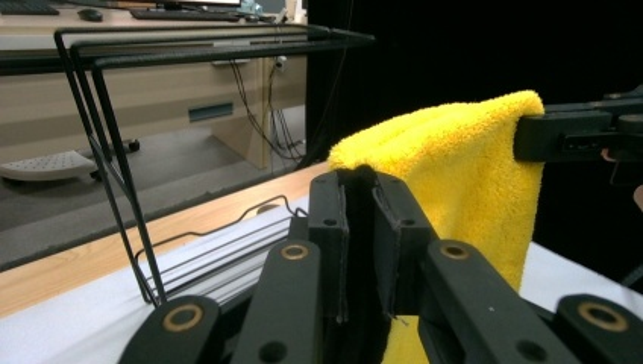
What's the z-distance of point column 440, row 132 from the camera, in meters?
Approximately 0.15 m.
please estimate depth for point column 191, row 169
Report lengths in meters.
Looks like 1.78 m.
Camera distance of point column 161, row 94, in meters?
That's 1.33 m.
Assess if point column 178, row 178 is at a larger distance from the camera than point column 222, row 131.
No
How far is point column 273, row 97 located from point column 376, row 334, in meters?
That's roughly 1.64 m.
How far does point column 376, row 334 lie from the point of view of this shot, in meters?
Maybe 0.10 m.
